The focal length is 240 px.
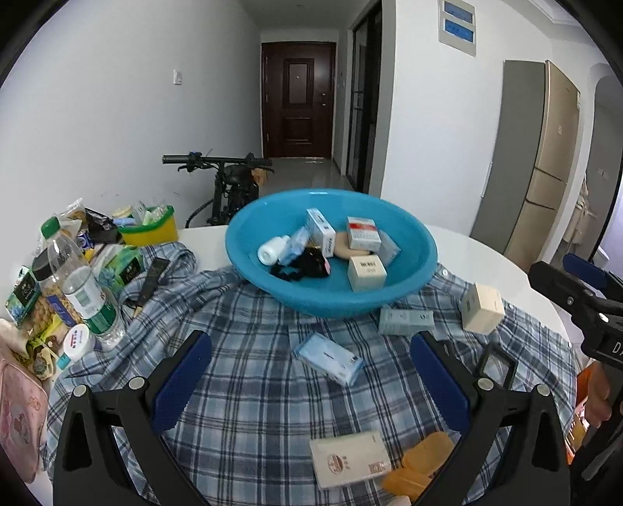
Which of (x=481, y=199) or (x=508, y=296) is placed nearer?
(x=508, y=296)

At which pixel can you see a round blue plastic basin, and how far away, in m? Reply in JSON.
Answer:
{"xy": [331, 295], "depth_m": 0.257}

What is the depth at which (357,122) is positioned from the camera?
242.6cm

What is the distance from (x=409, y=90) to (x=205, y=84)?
139.6cm

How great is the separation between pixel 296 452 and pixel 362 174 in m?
2.692

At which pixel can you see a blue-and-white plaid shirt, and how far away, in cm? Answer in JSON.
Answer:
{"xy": [249, 389], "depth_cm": 25.9}

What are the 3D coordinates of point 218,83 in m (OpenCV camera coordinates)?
(-0.763, -1.482, 1.453)

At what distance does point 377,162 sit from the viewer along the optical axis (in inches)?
65.00

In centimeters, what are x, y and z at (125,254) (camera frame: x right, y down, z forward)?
(-38.2, -1.8, 38.4)

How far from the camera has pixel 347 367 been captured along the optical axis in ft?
0.883

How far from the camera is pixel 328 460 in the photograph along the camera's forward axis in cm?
17.7

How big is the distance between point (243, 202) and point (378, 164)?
1018mm

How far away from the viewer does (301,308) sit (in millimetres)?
336

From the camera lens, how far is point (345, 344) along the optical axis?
0.317 m

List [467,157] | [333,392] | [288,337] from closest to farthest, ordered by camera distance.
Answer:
[333,392] < [288,337] < [467,157]

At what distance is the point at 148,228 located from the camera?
41.5 centimetres

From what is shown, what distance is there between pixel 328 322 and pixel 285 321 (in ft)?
0.209

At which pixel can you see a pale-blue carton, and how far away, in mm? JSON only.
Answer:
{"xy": [329, 359], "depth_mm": 278}

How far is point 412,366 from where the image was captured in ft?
0.914

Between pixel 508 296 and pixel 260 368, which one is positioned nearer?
pixel 260 368
